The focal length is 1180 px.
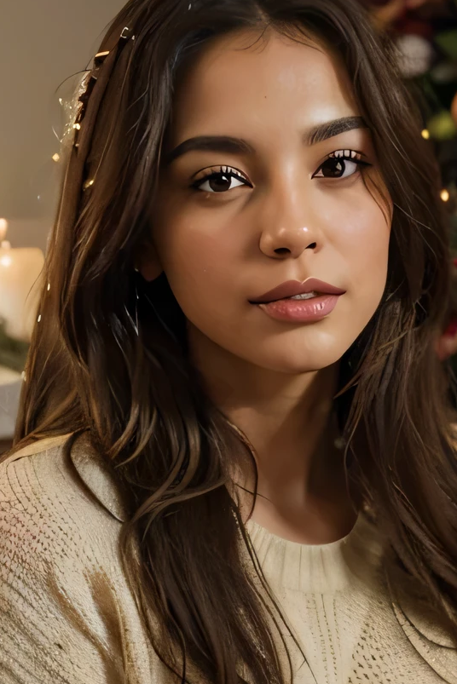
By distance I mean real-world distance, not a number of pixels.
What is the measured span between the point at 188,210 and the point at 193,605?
32cm

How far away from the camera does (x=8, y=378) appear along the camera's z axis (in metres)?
2.38

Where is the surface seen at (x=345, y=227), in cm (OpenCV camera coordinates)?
(10, -9, 98)

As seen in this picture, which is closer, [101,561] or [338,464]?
[101,561]

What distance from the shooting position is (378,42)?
1.07 meters

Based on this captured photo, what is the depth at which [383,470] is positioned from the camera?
1.13 meters

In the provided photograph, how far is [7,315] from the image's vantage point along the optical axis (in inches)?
98.5

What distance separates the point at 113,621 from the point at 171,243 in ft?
1.04

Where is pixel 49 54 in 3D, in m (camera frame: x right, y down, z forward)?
(-0.47, -0.75, 3.12)

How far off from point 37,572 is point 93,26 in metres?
2.50

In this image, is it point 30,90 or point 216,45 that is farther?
point 30,90

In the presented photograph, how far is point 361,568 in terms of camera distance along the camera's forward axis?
110cm

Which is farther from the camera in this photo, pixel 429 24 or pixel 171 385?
pixel 429 24

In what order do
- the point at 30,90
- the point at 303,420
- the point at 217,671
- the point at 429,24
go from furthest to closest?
the point at 30,90, the point at 429,24, the point at 303,420, the point at 217,671

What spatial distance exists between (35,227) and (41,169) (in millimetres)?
247

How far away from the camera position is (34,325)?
3.77 feet

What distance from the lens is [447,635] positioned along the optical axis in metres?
1.09

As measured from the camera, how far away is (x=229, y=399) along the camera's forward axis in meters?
1.08

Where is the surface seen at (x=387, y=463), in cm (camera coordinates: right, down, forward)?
(15, 12, 113)

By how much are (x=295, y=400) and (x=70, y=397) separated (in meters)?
0.21

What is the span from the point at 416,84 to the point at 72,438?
118cm

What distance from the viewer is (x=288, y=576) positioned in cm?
105

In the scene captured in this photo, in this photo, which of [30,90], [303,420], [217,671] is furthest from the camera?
[30,90]
